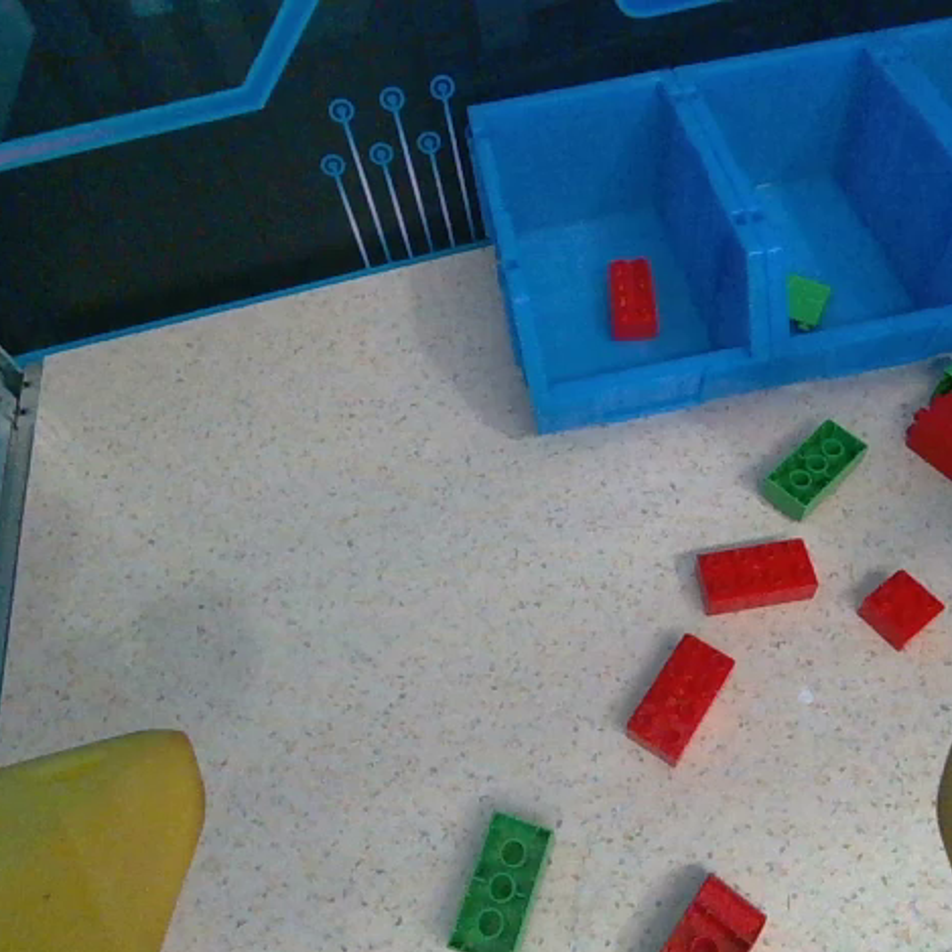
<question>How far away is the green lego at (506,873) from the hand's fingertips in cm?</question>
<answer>32.2 cm</answer>
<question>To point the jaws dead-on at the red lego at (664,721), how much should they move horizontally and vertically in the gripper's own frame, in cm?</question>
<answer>5.2 cm to the right, then 22.6 cm down</answer>
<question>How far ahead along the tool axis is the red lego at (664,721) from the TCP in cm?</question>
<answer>24.7 cm</answer>
